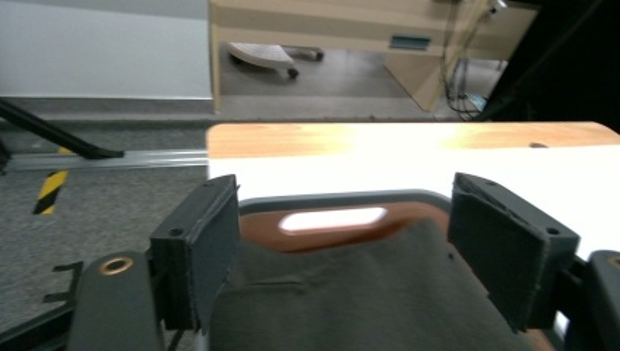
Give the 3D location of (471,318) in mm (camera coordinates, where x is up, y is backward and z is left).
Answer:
(-82, -182, -93)

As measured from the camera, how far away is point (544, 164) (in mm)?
475

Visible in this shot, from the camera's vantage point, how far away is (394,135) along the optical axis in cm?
49.4

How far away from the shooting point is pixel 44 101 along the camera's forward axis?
1.20 meters

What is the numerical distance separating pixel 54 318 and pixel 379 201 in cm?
20.7

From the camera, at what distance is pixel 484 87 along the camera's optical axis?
6.969ft

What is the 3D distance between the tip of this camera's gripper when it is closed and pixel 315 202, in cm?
11.1

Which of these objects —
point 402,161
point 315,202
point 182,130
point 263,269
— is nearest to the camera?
point 263,269

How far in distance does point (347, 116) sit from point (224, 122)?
61.2 centimetres

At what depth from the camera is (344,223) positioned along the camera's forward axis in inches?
10.04

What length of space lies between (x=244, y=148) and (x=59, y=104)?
4.030 ft

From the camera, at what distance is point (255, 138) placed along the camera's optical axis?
0.43 metres

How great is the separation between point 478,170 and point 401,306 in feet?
1.03

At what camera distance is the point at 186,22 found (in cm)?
115.5

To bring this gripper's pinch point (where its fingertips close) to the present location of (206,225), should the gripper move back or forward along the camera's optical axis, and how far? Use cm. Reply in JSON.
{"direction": "back", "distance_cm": 4.2}

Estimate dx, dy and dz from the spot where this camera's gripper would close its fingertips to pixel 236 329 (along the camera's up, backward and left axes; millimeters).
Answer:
(-66, -38, 45)

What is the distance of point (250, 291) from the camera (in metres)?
0.17

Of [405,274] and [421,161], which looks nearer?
[405,274]

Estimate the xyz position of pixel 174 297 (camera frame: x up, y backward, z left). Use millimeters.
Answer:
(-26, -67, 29)

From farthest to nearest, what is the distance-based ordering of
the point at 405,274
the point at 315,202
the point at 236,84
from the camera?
the point at 236,84 → the point at 315,202 → the point at 405,274

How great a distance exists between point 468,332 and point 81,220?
1106mm

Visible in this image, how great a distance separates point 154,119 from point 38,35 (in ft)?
1.43

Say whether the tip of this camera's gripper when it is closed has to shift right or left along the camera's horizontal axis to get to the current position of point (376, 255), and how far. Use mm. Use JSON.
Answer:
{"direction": "right", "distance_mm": 34}

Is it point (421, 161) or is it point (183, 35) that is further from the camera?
point (183, 35)

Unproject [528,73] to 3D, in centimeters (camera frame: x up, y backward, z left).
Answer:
(43.5, -134.4, -93.1)

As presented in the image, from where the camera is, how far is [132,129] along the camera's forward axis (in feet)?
4.19
